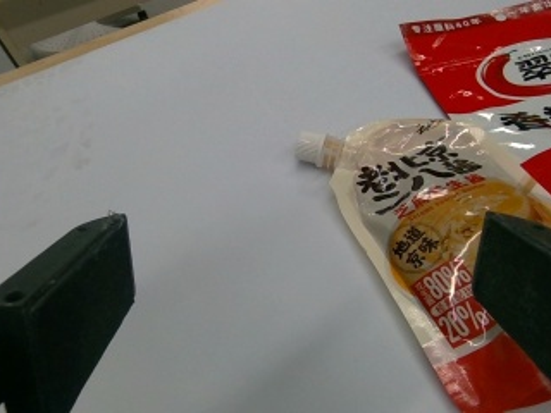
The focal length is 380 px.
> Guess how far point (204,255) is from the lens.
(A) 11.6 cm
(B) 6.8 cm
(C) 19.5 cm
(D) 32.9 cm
(C) 19.5 cm
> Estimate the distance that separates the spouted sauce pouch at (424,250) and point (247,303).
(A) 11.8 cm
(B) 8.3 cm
(B) 8.3 cm
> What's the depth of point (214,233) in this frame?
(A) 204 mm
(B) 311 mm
(A) 204 mm
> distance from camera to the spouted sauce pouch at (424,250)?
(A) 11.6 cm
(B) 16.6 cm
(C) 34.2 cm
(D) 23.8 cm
(B) 16.6 cm
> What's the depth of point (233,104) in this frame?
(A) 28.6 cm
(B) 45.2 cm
(A) 28.6 cm
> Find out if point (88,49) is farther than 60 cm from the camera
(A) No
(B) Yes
(A) No
